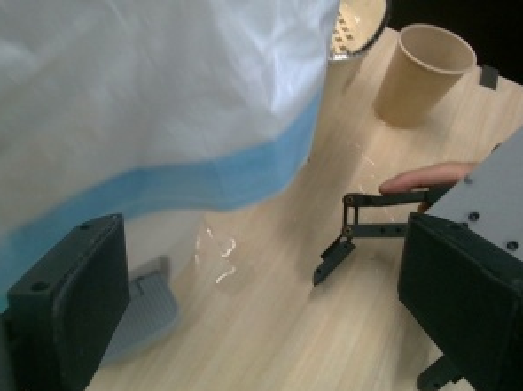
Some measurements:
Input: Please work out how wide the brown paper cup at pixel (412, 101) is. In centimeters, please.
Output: My estimate is 5.7 centimeters.
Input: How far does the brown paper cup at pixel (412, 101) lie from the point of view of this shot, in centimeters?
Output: About 37.1 centimeters.
